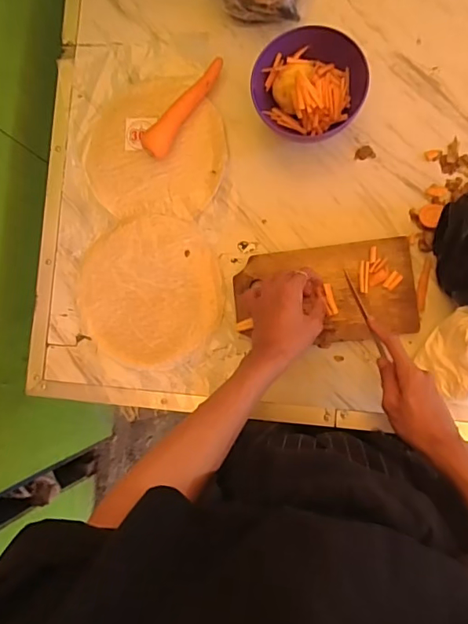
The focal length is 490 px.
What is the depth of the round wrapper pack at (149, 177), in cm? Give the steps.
Edges: (84, 151), (227, 151)
True span ~ 21.6 cm
Span in pixels = 227 - 84 = 143 px
Depth = focal length * true span / span in pixels = 490 * 21.6 / 143 = 74.0 cm
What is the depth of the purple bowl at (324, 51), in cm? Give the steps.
Edges: (249, 83), (369, 83)
True span ~ 16.7 cm
Span in pixels = 369 - 249 = 120 px
Depth = focal length * true span / span in pixels = 490 * 16.7 / 120 = 68.2 cm
